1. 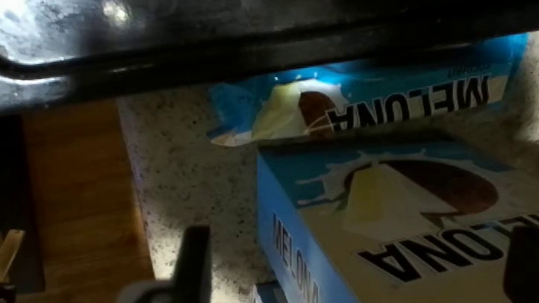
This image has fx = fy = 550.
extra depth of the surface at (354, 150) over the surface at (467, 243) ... 0.124 meters.
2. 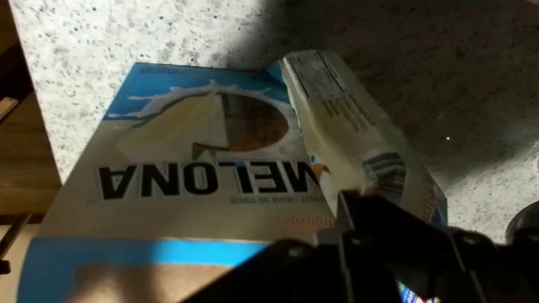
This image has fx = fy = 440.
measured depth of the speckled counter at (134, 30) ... 0.336 meters.
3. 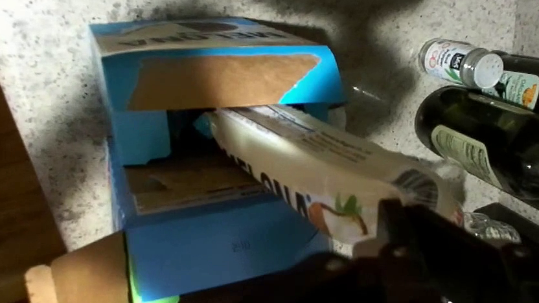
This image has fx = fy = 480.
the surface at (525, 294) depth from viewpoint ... 0.094 meters.
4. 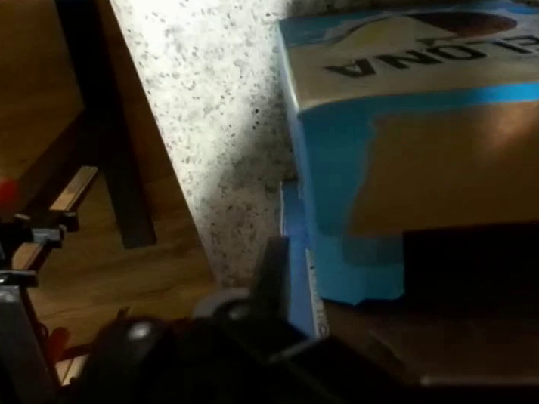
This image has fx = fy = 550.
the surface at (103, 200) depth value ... 1.382 meters.
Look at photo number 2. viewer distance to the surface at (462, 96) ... 0.380 meters.
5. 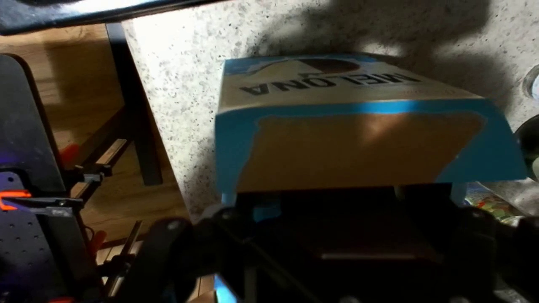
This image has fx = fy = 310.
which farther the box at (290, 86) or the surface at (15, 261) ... The surface at (15, 261).
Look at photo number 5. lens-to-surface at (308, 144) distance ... 0.127 meters.
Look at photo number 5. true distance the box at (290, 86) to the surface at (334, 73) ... 0.051 meters.
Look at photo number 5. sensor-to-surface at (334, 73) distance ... 0.217 meters.
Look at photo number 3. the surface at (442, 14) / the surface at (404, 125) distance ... 0.145 meters.
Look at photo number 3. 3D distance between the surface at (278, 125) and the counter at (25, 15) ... 0.303 meters.
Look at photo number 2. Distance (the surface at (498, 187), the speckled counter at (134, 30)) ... 0.363 meters.
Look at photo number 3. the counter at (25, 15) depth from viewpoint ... 0.439 meters.
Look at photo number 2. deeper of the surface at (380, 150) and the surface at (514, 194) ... The surface at (514, 194).
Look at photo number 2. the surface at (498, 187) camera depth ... 0.433 meters.
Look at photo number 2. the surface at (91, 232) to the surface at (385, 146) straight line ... 0.124 meters.
